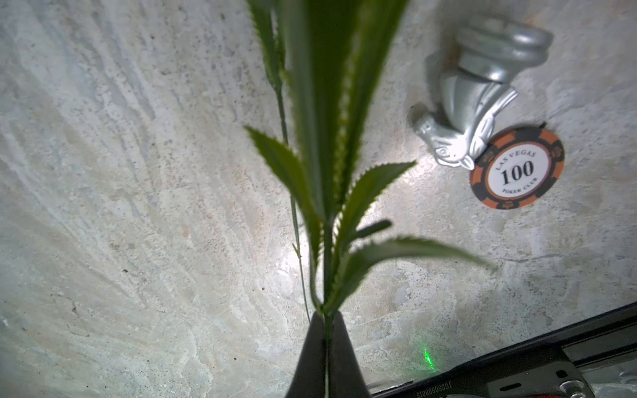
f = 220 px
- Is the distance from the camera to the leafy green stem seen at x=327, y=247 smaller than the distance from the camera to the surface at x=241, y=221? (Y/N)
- Y
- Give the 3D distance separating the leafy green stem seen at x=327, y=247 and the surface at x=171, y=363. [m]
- 0.252m
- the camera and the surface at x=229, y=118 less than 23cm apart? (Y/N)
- Y
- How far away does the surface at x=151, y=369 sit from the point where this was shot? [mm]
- 236mm
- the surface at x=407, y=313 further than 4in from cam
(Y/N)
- Y
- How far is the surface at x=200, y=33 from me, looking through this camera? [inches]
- 4.0in
